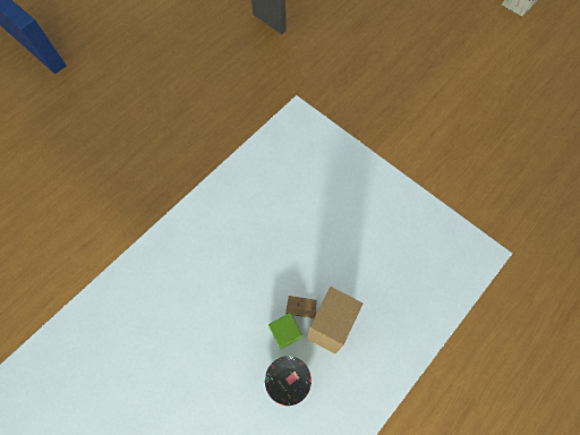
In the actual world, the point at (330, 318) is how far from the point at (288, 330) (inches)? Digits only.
6.4
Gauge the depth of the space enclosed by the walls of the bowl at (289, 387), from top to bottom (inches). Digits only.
1.2
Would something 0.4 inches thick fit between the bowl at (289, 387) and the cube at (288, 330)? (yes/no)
Yes.
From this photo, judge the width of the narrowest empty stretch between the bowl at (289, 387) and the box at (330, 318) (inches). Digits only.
2.1
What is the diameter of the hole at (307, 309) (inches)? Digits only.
0.9
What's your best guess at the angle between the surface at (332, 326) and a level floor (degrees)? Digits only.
0
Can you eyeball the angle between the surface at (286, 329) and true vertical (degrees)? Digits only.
90
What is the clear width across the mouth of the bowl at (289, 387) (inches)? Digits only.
4.1
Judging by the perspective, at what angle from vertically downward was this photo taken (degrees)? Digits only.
22
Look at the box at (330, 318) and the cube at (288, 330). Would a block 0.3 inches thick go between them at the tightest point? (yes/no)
Yes.
